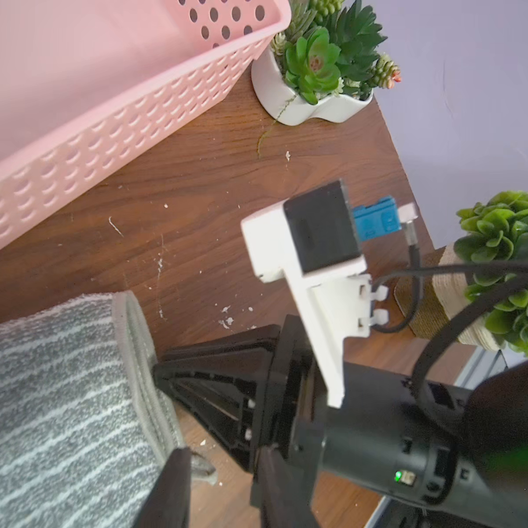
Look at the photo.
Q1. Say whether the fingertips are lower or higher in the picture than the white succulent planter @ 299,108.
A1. In the picture, the fingertips appear lower than the white succulent planter @ 299,108.

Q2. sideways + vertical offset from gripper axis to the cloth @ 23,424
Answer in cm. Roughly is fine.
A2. Aligning the claw with the cloth @ 23,424 in the gripper's own frame takes 10 centimeters to the left and 4 centimeters down.

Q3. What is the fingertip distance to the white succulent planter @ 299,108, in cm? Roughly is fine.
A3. It measures 30 centimeters.

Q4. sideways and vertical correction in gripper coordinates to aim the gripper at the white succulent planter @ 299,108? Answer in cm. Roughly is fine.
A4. You'd move 8 centimeters to the right and 9 centimeters up.

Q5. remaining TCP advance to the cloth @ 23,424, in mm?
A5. Still 39 millimeters.

